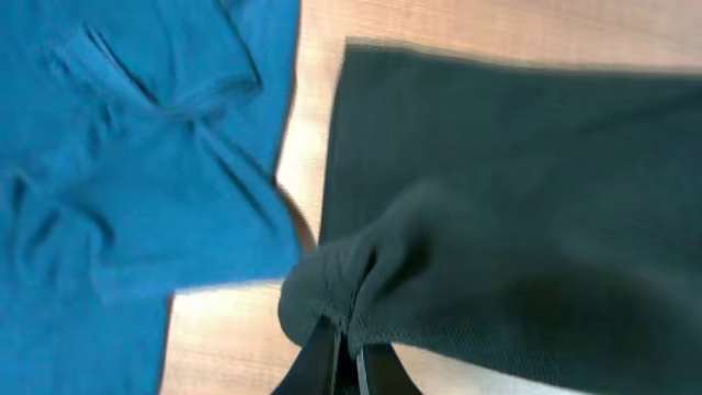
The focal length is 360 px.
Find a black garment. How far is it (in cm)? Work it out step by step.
Position in the image: (508, 257)
Edge pixels: (488, 367), (517, 69)
Size in pixels = sqrt((517 - 488)^2 + (367 - 69)^2) = 299 px
Actual size: about 24.9 cm
Depth = focal length * actual size / size in pixels = 360 * 24.9 / 299 = 30.0 cm
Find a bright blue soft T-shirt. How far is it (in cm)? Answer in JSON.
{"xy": [145, 81], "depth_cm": 26.8}
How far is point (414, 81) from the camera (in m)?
0.302
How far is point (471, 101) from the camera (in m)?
0.302
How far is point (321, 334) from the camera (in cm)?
7.6
